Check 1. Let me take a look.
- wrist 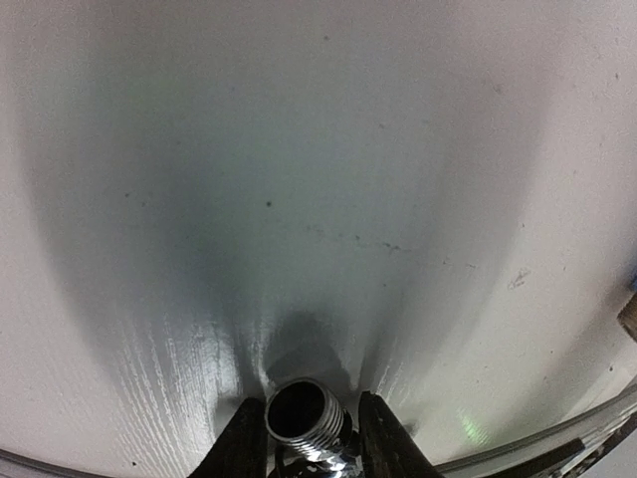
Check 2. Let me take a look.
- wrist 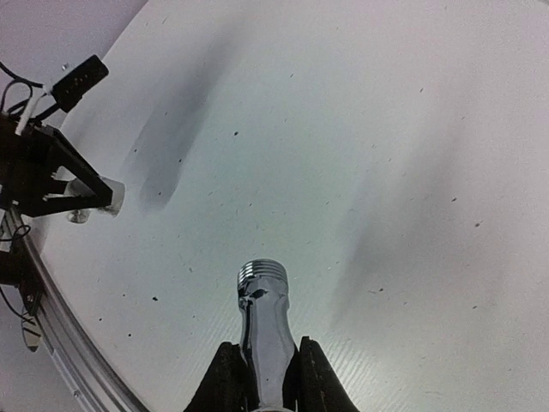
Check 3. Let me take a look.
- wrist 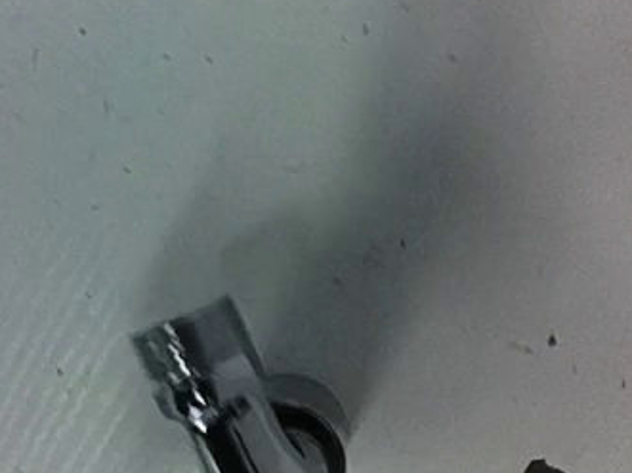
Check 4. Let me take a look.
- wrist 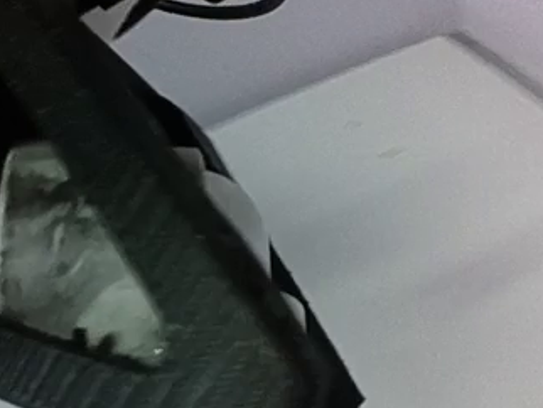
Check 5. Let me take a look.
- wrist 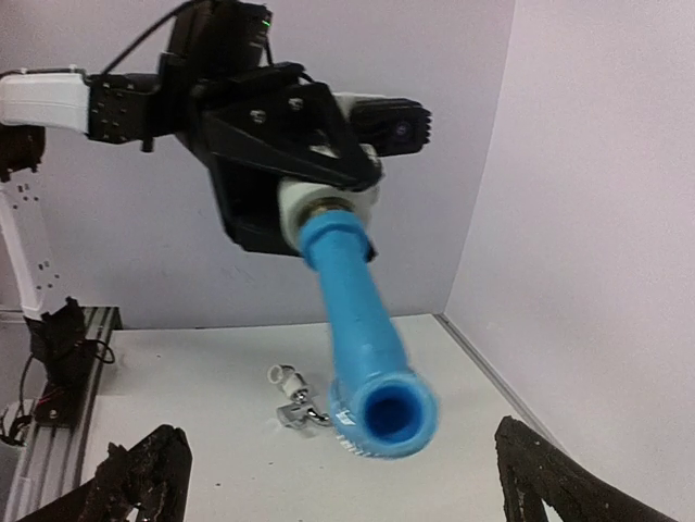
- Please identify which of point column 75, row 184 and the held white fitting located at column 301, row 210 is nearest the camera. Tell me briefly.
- The held white fitting located at column 301, row 210, I think.
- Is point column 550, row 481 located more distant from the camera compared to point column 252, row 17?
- Nope
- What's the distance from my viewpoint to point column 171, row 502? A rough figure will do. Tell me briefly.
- Its depth is about 0.08 metres.
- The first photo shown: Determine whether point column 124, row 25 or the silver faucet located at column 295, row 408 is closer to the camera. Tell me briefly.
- Should be point column 124, row 25.
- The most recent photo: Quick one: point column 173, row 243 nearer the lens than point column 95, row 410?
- Nope
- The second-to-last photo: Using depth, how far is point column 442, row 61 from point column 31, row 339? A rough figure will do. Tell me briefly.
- It comes to 0.70 metres.
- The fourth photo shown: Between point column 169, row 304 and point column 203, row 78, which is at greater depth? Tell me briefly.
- That would be point column 203, row 78.
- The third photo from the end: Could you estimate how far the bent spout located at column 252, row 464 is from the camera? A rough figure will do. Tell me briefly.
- Around 0.11 metres.
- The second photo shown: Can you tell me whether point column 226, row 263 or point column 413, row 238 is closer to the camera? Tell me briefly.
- It's point column 413, row 238.
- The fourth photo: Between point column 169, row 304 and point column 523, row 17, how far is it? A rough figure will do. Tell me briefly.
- That's roughly 0.67 metres.
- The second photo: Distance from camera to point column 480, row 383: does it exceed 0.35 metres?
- Nope
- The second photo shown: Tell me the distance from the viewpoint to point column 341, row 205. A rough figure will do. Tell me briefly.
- Roughly 0.26 metres.
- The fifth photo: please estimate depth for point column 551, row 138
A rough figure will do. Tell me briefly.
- Estimated at 0.58 metres.
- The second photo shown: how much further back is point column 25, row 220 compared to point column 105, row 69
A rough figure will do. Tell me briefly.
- I'd say 0.29 metres.
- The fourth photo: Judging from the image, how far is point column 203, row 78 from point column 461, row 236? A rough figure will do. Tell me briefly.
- Close to 0.33 metres.
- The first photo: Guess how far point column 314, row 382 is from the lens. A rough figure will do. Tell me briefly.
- 0.09 metres.
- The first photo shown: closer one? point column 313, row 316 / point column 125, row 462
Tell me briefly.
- Point column 313, row 316 is closer.
